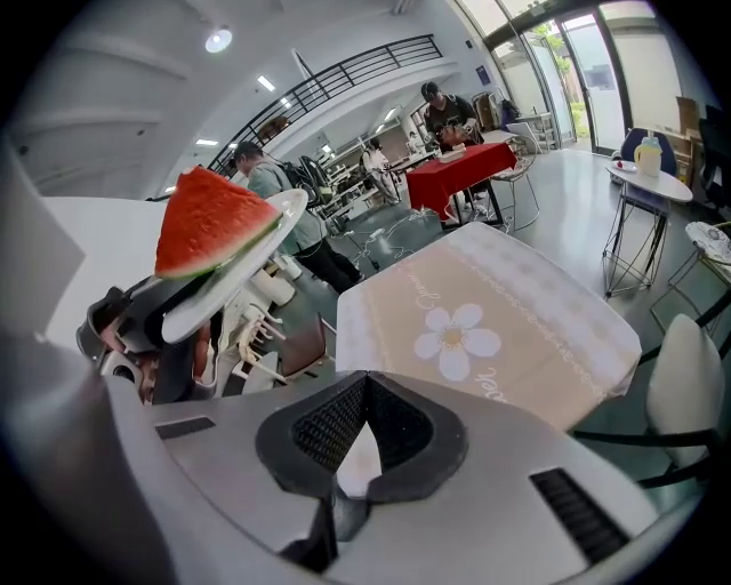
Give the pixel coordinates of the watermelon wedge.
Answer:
[211, 217]

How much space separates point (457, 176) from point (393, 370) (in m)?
1.312

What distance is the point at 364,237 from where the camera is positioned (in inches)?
118.84

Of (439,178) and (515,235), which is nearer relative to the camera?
(439,178)

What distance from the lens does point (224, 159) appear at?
327.2 cm

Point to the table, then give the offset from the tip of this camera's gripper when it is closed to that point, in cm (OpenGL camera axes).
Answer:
(504, 331), offset (27.9, -3.9, -17.9)

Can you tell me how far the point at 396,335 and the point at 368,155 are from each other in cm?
388.6

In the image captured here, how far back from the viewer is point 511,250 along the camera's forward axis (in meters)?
0.398

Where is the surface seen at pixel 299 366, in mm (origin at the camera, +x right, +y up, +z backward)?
(-370, -443, -865)

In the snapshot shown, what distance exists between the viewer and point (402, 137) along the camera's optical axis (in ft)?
17.528

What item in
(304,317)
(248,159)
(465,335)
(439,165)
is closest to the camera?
(465,335)

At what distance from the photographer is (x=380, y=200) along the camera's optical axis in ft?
14.020

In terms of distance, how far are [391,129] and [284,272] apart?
6.484m

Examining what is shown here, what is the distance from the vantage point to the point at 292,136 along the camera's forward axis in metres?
3.165

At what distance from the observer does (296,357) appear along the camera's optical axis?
3.069ft

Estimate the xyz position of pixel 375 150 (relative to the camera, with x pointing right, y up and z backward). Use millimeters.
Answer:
(162, 2774, -3017)

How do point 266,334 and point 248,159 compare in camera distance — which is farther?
point 266,334

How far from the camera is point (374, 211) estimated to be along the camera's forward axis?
3.993 meters

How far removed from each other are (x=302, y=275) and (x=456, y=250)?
319.0 cm
